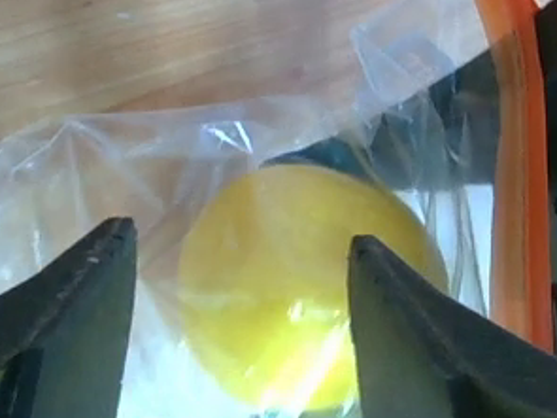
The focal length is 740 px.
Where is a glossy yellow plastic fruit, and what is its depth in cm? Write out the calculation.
Location: (265, 246)
Edge pixels: (215, 376), (378, 187)
Size in pixels = √((378 - 215)² + (376 - 187)²) = 250 px
Real size ≈ 6.7 cm
Distance from the camera = focal length × real size / size in pixels = 740 × 6.7 / 250 = 19.8 cm
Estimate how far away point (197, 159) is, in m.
0.233
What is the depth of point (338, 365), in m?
0.187
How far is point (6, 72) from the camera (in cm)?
18.1
